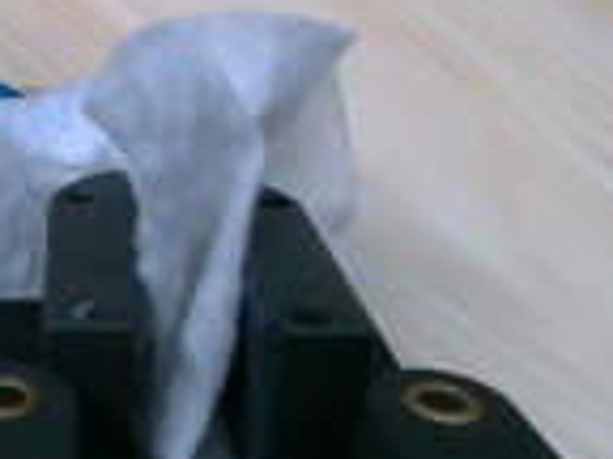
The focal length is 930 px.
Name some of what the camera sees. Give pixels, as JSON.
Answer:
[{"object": "white wipe", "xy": [27, 210]}]

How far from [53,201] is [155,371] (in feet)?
0.064

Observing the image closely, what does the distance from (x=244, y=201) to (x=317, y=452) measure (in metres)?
0.025

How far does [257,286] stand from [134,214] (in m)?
0.015

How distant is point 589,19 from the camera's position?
0.568 feet

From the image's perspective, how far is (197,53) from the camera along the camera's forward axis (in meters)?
0.089

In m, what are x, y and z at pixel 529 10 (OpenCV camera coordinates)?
(0.037, -0.038, 0.173)

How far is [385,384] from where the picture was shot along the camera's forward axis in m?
0.073

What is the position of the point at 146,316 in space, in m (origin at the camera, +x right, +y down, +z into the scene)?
(-0.014, 0.008, 0.082)

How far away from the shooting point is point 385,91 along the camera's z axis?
0.532 feet

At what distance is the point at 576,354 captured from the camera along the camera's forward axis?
5.60 inches

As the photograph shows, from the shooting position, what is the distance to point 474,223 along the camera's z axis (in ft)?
0.496

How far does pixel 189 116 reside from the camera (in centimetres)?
8.6

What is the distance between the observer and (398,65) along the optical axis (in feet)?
0.541

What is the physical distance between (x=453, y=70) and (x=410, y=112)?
0.012 meters
